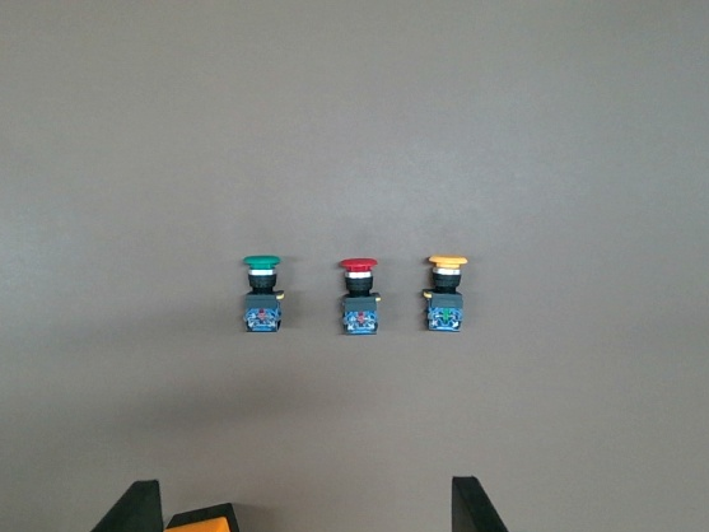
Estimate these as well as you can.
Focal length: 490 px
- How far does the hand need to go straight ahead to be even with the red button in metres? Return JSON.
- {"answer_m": 0.350}
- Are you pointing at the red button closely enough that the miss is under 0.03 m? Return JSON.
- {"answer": false}
